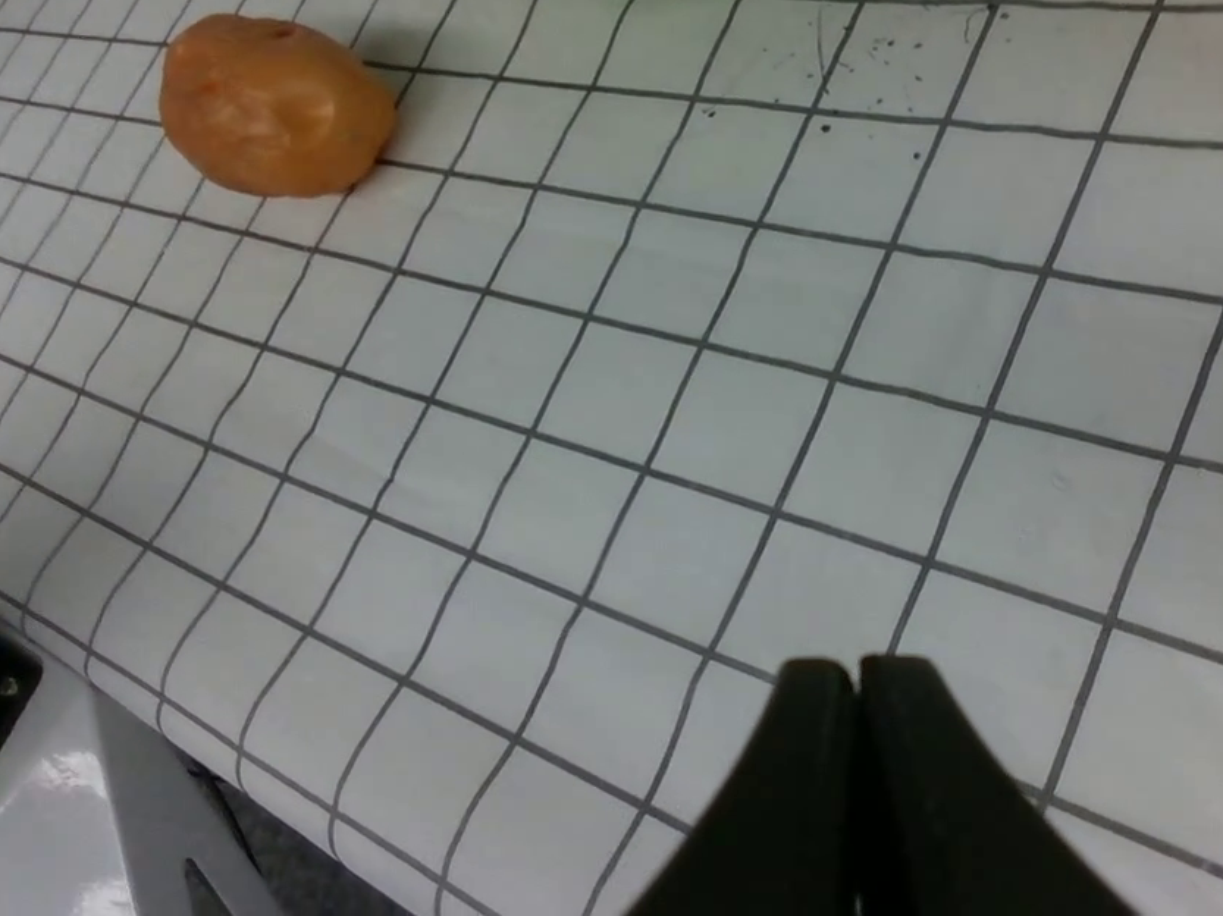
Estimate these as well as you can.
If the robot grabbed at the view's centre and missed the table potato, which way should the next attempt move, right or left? left
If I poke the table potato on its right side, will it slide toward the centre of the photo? no
